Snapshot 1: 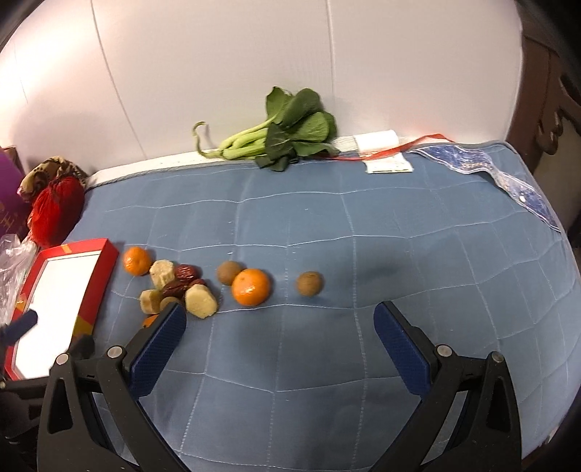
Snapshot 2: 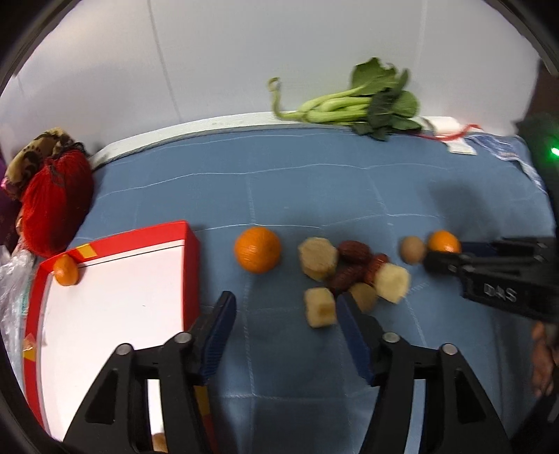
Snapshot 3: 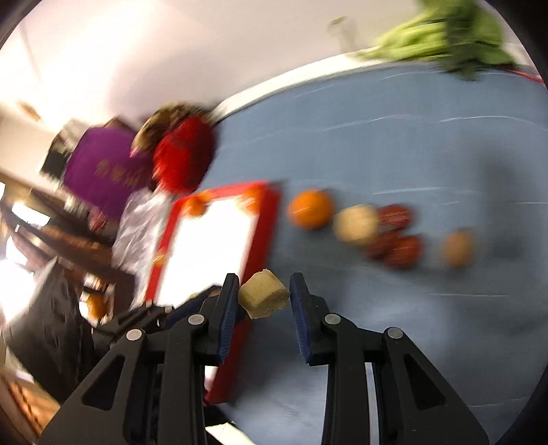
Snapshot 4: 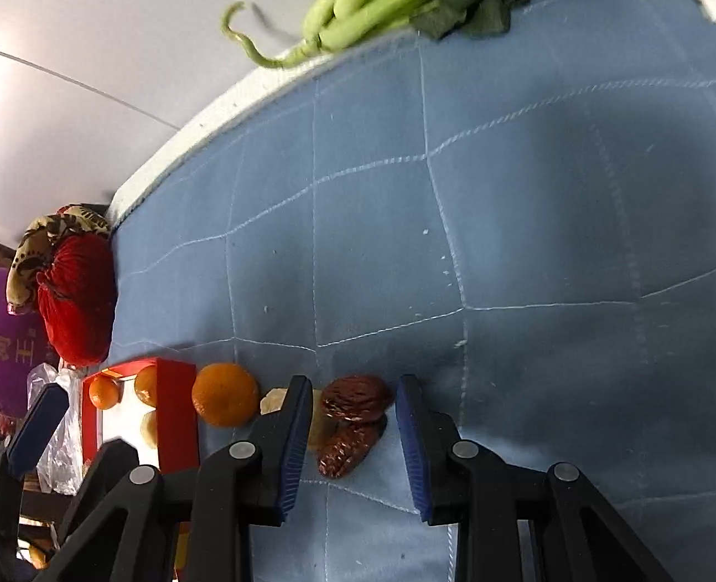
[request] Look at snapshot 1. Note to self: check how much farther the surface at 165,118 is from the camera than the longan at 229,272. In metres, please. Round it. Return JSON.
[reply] {"estimate_m": 0.12}
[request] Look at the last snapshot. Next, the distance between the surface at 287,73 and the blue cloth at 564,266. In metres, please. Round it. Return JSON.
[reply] {"estimate_m": 0.21}
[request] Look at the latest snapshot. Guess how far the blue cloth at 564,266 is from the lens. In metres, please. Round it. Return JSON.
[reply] {"estimate_m": 0.09}
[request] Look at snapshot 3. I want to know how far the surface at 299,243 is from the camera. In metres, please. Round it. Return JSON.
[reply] {"estimate_m": 0.20}
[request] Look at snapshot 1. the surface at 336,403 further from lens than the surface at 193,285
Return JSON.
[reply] {"estimate": false}
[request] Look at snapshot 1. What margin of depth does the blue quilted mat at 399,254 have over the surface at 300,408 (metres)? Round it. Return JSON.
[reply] {"estimate_m": 0.07}
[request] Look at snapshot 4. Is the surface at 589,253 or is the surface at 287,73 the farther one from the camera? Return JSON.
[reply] {"estimate": "surface at 287,73"}
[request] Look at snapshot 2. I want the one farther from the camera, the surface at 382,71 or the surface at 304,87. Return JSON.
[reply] {"estimate": "surface at 304,87"}
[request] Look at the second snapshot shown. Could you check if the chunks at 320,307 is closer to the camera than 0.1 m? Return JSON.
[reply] {"estimate": false}
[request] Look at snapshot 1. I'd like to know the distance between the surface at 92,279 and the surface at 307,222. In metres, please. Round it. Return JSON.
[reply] {"estimate_m": 0.27}
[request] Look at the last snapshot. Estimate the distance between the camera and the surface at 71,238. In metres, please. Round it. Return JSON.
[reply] {"estimate_m": 0.30}
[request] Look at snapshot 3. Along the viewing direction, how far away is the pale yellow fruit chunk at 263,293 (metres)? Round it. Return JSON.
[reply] {"estimate_m": 0.11}
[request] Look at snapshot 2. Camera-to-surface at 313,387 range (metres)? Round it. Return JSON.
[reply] {"estimate_m": 0.12}
